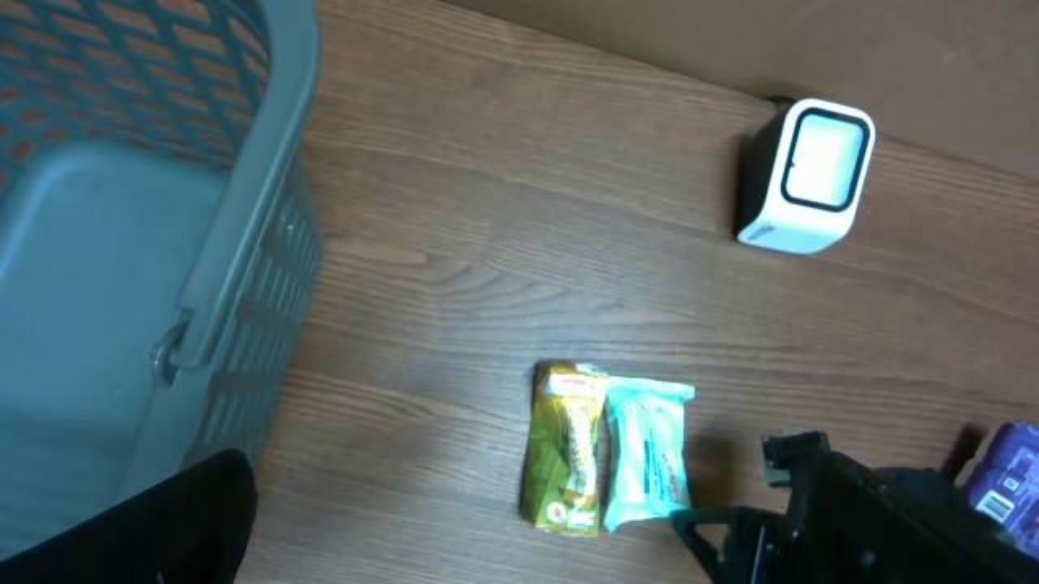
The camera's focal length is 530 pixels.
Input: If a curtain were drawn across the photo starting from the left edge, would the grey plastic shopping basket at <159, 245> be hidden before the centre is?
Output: yes
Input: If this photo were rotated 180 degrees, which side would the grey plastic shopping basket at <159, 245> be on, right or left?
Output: right
